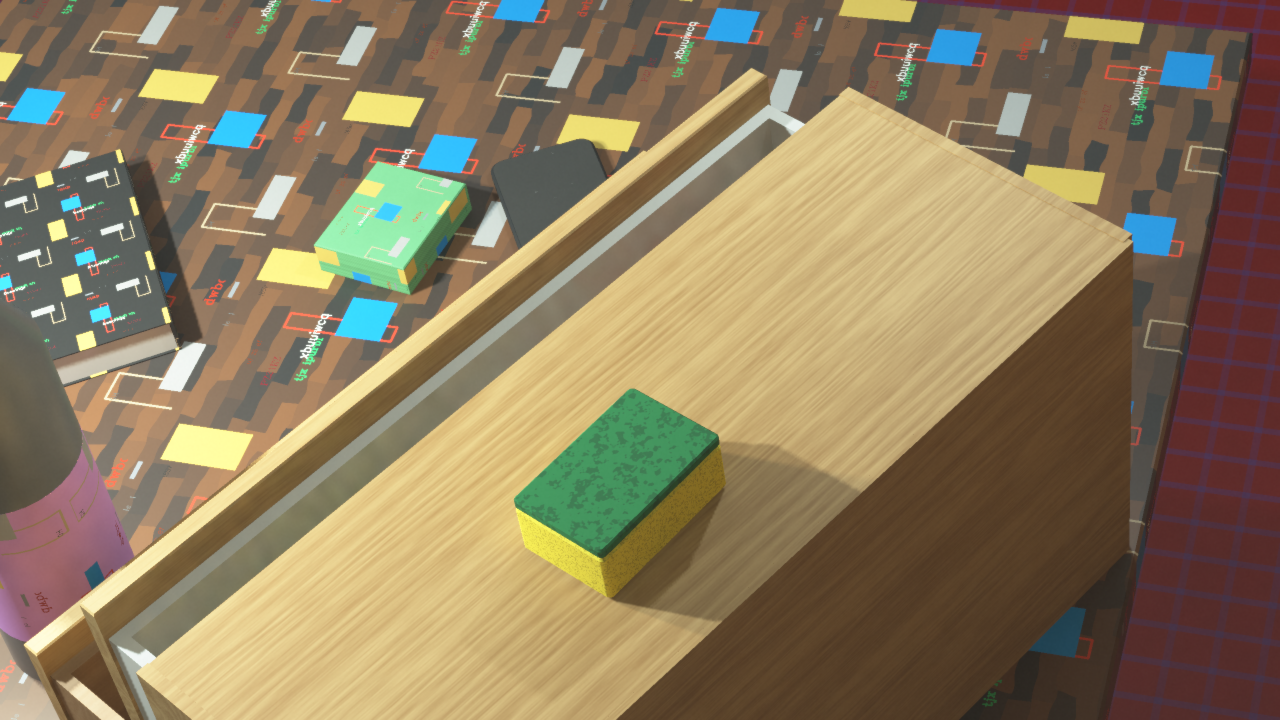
In terms of distance to the camera, which is greater: the sponge at (620,492) or the box at (393,227)?

Of the pair the sponge at (620,492) and the box at (393,227), the one farther out is the box.

From the camera, how far is the surface at (1174,609)? A rough figure will do.

The range from the camera to the surface at (1174,609) is 2.6 meters.

Is the surface at (838,154) or is the surface at (326,148) the farther one from the camera?

Comparing the surface at (326,148) and the surface at (838,154), the more distant object is the surface at (326,148).

Tell me the distance from the camera to the surface at (927,282). A rough figure will do.

In this image, the depth of the surface at (927,282) is roughly 1.4 meters.

